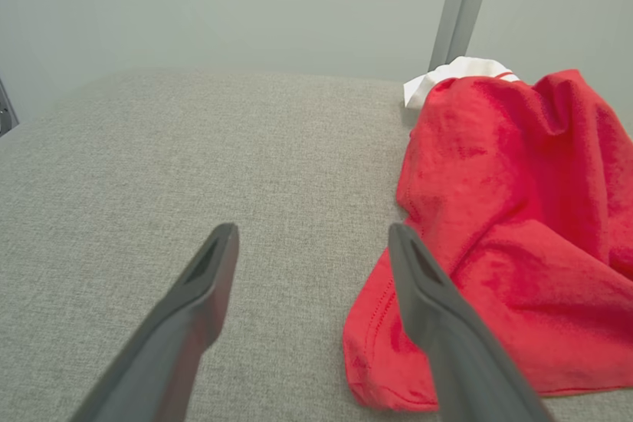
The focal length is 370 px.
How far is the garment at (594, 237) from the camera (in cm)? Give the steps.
Physical size ≈ 16.4 cm
Opposite edges: (594, 92), (594, 390)
Size in the image = 390 - 92 = 298 px
Depth = focal length * physical size / size in the image = 370 * 16.4 / 298 = 20.4 cm
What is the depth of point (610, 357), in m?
0.18
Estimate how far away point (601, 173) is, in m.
0.20
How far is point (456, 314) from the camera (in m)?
0.07
